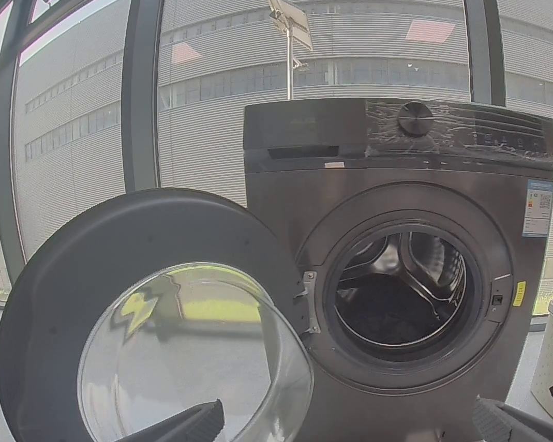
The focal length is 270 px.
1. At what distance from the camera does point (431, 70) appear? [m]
0.917
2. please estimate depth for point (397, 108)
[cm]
41.4
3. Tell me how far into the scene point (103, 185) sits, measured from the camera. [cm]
131.7
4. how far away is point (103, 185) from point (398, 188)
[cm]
141.4
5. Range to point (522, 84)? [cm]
75.9
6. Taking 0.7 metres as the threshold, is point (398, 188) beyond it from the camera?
No
